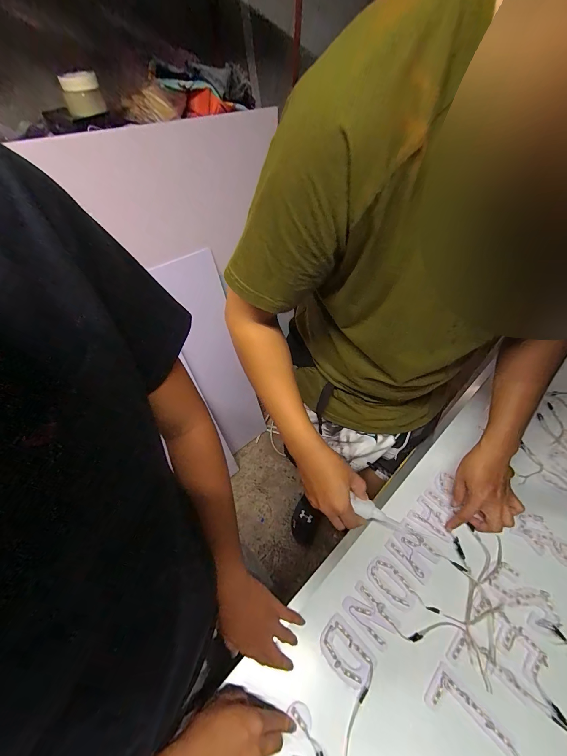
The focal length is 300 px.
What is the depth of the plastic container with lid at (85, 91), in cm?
82.7
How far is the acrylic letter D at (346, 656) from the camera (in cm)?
45.0
